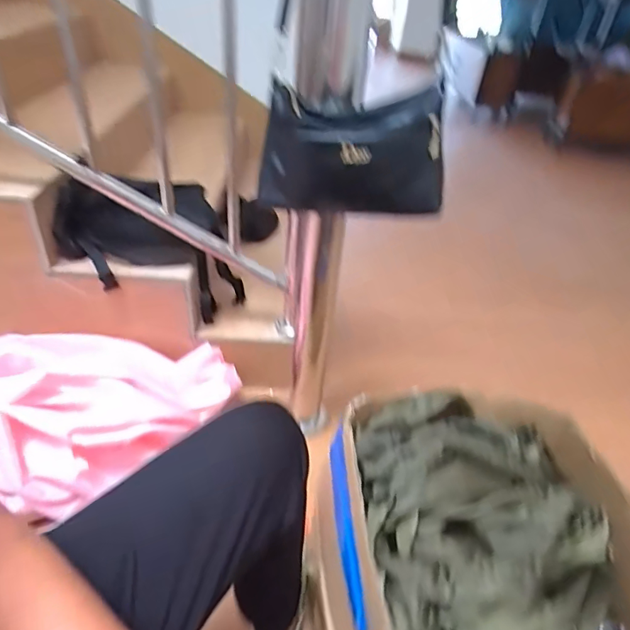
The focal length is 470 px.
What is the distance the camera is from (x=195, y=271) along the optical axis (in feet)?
3.338

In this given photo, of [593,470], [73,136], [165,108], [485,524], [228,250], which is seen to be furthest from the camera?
[165,108]

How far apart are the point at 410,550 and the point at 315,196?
0.482 meters

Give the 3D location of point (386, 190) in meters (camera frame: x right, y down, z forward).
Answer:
(0.099, -0.172, 0.644)

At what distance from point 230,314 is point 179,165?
3.090ft

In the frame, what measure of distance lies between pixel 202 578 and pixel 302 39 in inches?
29.83

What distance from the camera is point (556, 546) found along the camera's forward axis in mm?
581

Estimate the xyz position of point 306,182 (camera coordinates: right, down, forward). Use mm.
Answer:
(-12, -188, 658)

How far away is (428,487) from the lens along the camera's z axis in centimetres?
61.5

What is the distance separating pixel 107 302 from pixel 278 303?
406 mm

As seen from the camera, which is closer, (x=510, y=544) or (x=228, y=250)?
(x=510, y=544)

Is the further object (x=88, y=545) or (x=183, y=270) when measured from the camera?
(x=183, y=270)

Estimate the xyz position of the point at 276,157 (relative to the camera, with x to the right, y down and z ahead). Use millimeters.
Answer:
(-55, -228, 673)

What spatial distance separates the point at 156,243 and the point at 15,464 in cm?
49.3

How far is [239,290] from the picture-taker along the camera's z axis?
117.7 centimetres

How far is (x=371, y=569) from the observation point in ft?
1.784

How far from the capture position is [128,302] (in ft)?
3.325

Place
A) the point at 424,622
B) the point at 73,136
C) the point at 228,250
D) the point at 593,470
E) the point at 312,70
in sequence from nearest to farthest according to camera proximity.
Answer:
the point at 424,622
the point at 593,470
the point at 312,70
the point at 228,250
the point at 73,136

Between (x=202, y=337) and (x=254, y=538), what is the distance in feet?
2.182

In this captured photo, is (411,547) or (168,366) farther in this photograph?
(168,366)

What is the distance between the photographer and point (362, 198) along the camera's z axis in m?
0.652

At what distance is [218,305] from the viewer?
46.65 inches

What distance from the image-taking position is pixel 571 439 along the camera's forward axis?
2.343 ft
